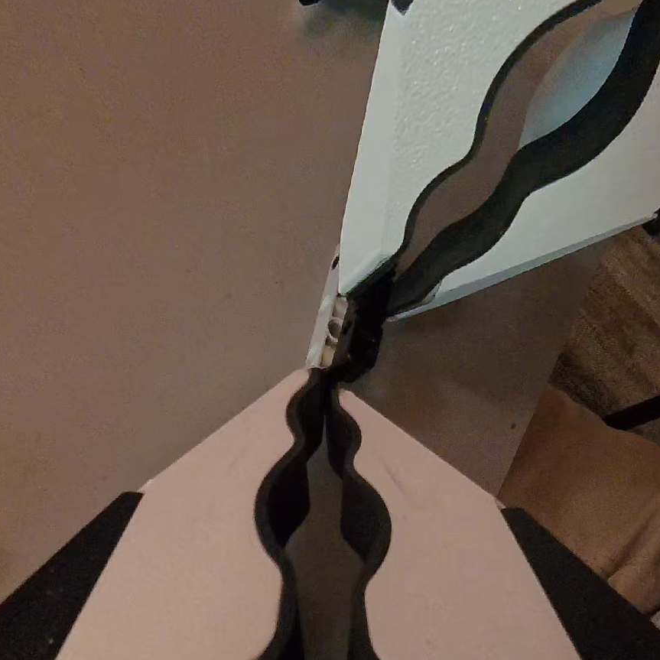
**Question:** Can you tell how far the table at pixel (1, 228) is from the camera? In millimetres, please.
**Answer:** around 142 mm

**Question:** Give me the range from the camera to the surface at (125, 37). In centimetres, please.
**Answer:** around 18.5 cm

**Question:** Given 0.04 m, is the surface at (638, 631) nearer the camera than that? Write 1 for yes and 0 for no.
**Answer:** 0

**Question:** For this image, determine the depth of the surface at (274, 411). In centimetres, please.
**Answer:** around 11.7 cm

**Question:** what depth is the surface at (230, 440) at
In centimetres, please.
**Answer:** around 11.0 cm

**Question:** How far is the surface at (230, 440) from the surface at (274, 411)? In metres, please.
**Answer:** around 0.011 m

